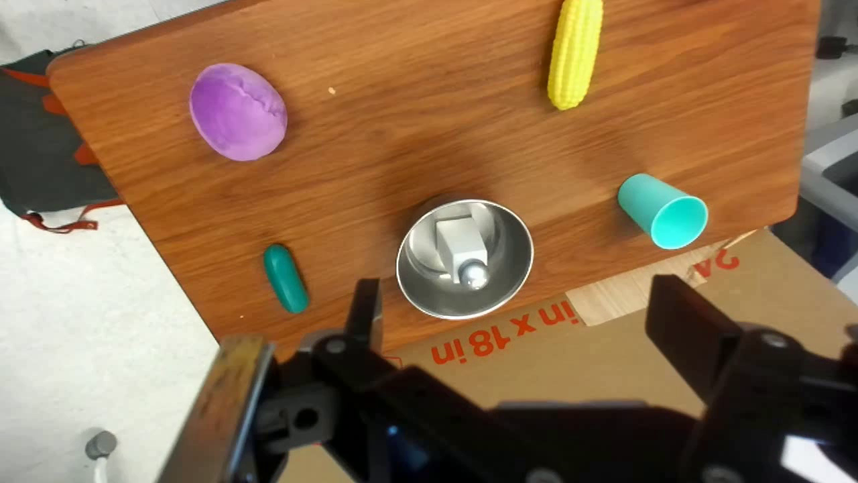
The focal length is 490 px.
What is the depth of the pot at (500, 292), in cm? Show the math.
Real size: about 11.0 cm
Edges: (448, 203), (480, 316)
Size in the image = sqrt((480 - 448)^2 + (316 - 203)^2) = 117 px
Depth = focal length * real size / size in the image = 490 * 11.0 / 117 = 46.1 cm
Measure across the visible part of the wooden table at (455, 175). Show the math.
Real size: about 62.5 cm
Edges: (107, 175), (798, 175)
Size in the image = 798 - 107 = 691 px
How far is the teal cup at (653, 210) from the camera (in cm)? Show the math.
Real size: about 7.8 cm
Edges: (618, 194), (701, 233)
Size in the image = sqrt((701 - 618)^2 + (233 - 194)^2) = 92 px
Depth = focal length * real size / size in the image = 490 * 7.8 / 92 = 41.5 cm
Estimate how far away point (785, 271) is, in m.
0.517
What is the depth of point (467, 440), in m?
0.079
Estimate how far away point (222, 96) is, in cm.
32.3
